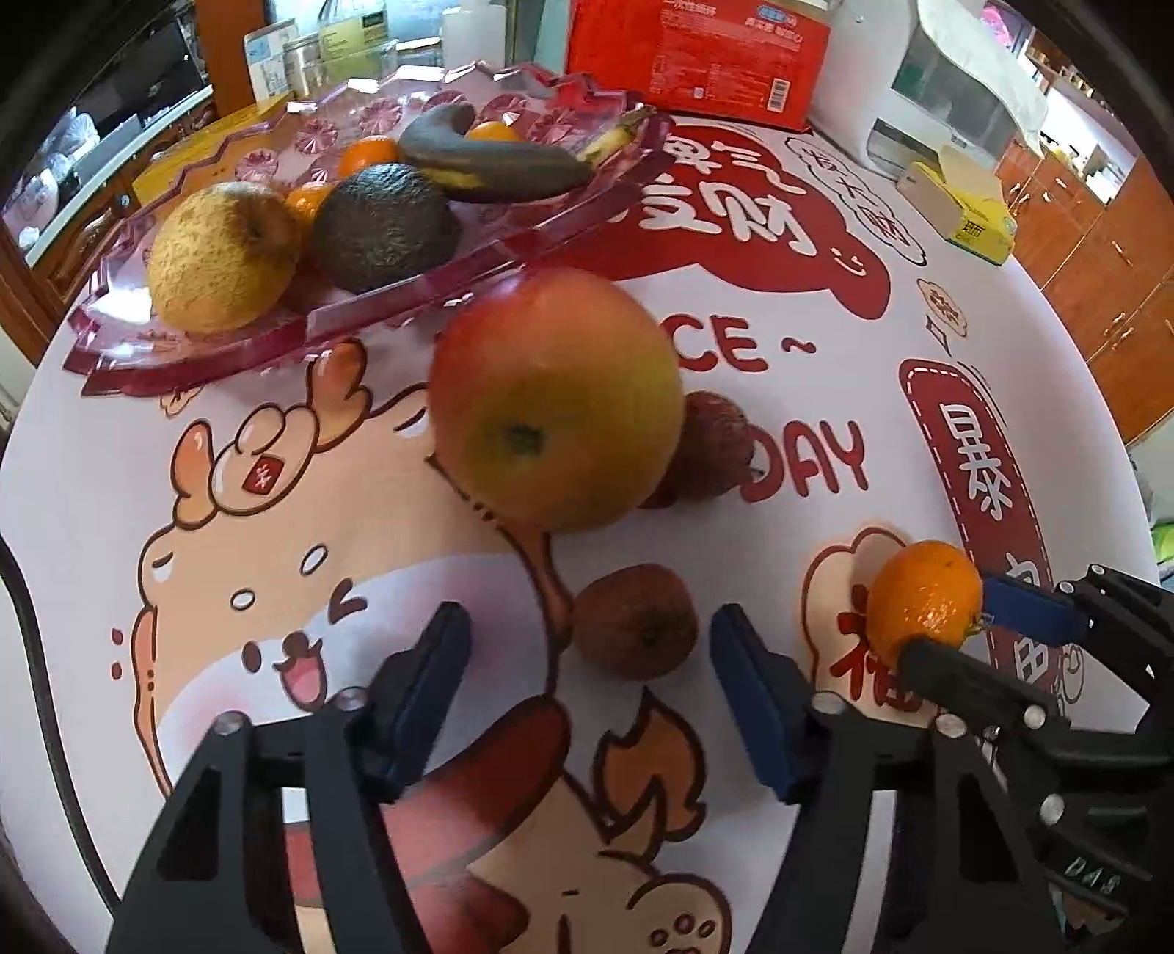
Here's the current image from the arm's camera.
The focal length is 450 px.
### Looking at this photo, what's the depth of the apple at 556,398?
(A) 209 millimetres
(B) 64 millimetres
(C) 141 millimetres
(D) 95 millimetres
D

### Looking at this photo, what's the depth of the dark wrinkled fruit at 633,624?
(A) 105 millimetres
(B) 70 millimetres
A

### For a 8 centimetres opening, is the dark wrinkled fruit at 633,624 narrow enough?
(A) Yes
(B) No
A

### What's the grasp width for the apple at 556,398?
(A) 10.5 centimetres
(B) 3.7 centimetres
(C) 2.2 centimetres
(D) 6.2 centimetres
D

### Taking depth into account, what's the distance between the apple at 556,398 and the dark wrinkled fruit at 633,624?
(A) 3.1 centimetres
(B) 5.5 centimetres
B

